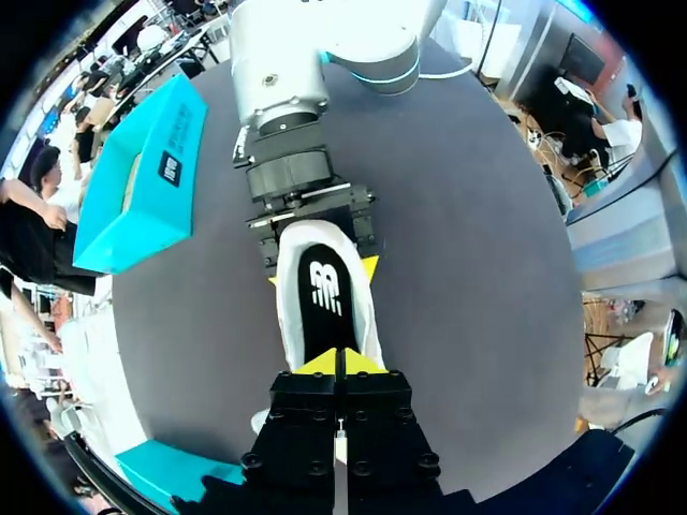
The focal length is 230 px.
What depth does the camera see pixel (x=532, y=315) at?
9.5 in
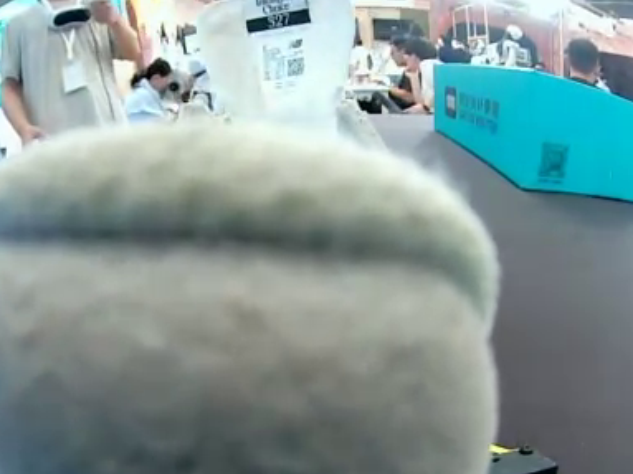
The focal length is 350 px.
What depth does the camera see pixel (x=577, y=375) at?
5.1 in
